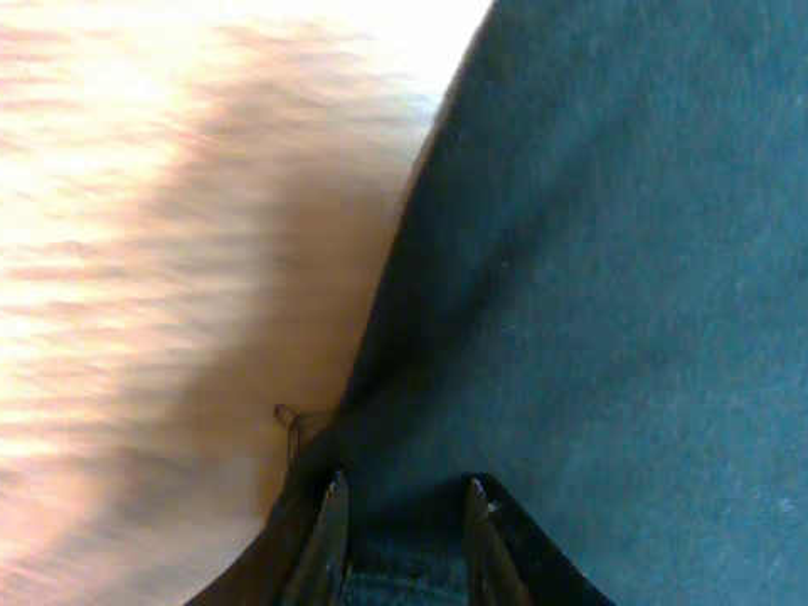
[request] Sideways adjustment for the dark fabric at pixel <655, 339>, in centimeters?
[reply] Roughly 5 centimeters to the right.
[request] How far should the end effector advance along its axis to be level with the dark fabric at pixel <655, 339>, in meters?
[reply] Close to 0.02 meters.
